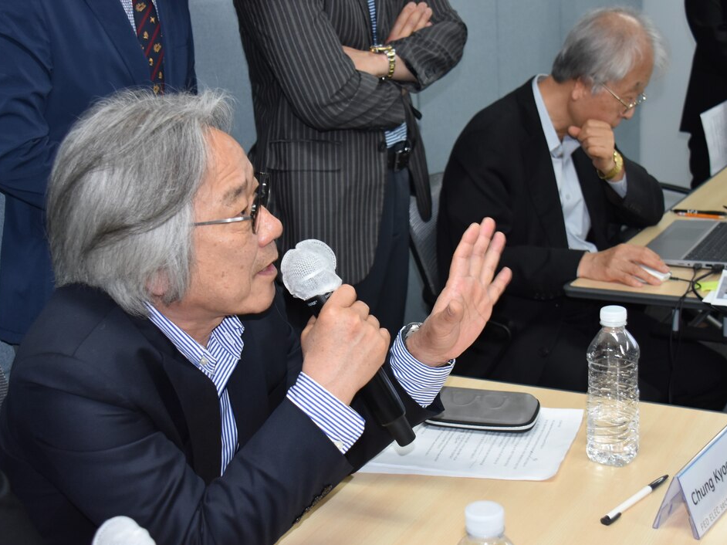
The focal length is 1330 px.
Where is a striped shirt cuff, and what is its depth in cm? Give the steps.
Position in the image: (327, 411)
Edge pixels: (295, 381), (356, 439)
Apparent span = √((356 − 295)² + (439 − 381)²) = 84 px
True span ≈ 9.6 cm
Distance from the camera = focal length × true span ÷ apparent span = 1330 × 9.6 ÷ 84 = 152.0 cm
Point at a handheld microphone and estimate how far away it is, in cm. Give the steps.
Position in the image: (316, 292)
Edge pixels: (295, 246), (407, 445)
Apparent span = √((407 − 295)² + (445 − 246)²) = 228 px
True span ≈ 27.0 cm
Distance from the camera = focal length × true span ÷ apparent span = 1330 × 27.0 ÷ 228 = 157.5 cm
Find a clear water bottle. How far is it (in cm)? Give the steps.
Position in the image: (613, 391)
Edge pixels: (611, 464), (613, 306)
Apparent span = √((613 − 611)² + (464 − 306)²) = 158 px
True span ≈ 20.1 cm
Distance from the camera = focal length × true span ÷ apparent span = 1330 × 20.1 ÷ 158 = 169.2 cm
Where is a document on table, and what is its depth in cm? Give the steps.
Position in the image: (485, 451)
Edge pixels: (360, 469), (573, 439)
Apparent span = √((573 − 360)² + (469 − 439)²) = 215 px
True span ≈ 26.9 cm
Distance from the camera = focal length × true span ÷ apparent span = 1330 × 26.9 ÷ 215 = 166.4 cm
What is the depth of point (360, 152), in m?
2.33
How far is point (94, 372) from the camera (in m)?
1.46
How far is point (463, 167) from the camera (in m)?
2.47
